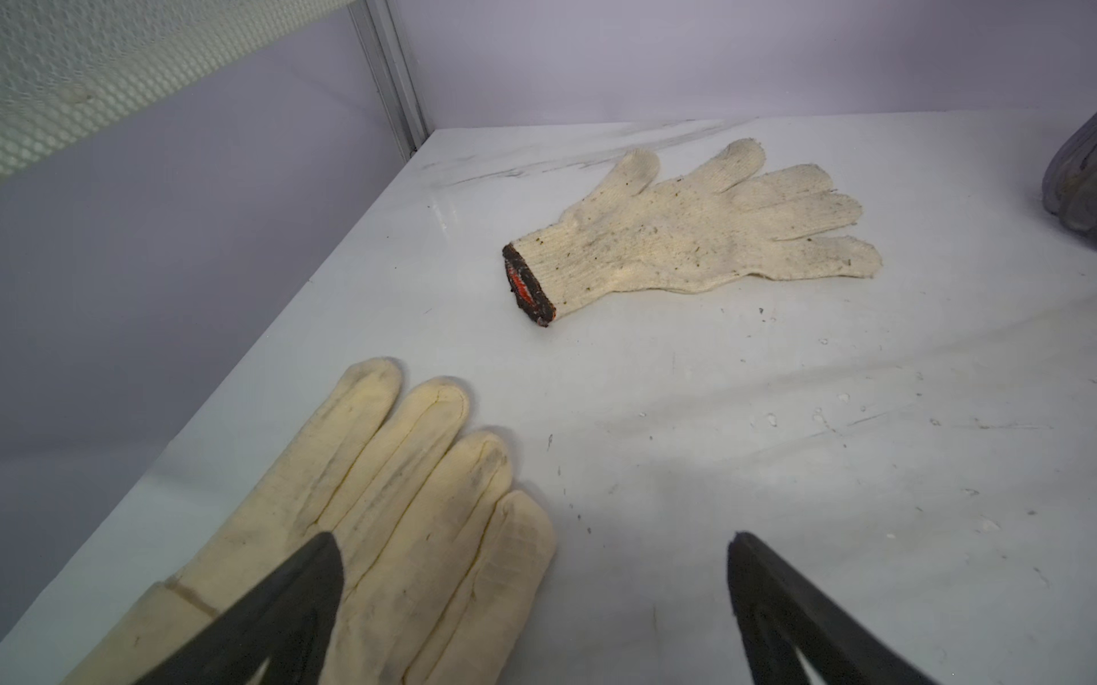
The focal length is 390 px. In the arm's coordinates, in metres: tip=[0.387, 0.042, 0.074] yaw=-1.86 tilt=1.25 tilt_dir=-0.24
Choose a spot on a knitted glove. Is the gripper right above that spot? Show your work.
Knitted glove: pixel (701, 236)
Spot straight below the gripper: (562, 611)
Error right in the image ~ 0.096 m
Error up in the image ~ 0.178 m
Image right, in the arm's axes = (cos(yaw), sin(yaw)) = (cos(-1.86), sin(-1.86)) = (-0.285, -0.958)
Image up, in the arm's axes = (-sin(yaw), cos(yaw)) = (0.958, -0.285)
Move = error right * image right + error up * image up = 0.096 * (-0.285, -0.958) + 0.178 * (0.958, -0.285) = (0.143, -0.143) m
New position = tip + move = (0.387, 0.042) + (0.143, -0.143) = (0.530, -0.101) m
Length of the move = sqrt(0.143**2 + (-0.143)**2) = 0.202 m
Lined up (within 0.02 m)? 0.202 >= 0.02, so no
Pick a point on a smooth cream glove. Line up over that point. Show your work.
Smooth cream glove: pixel (387, 505)
Spot straight below the gripper: (562, 611)
Error right in the image ~ -0.070 m
Error up in the image ~ 0.035 m
Image right, in the arm's axes = (cos(yaw), sin(yaw)) = (cos(-1.86), sin(-1.86)) = (-0.285, -0.958)
Image up, in the arm's axes = (-sin(yaw), cos(yaw)) = (0.958, -0.285)
Move = error right * image right + error up * image up = -0.070 * (-0.285, -0.958) + 0.035 * (0.958, -0.285) = (0.053, 0.057) m
New position = tip + move = (0.387, 0.042) + (0.053, 0.057) = (0.440, 0.099) m
Length of the move = sqrt(0.053**2 + 0.057**2) = 0.078 m
Lined up before the move (within 0.02 m)? 0.078 >= 0.02, so no
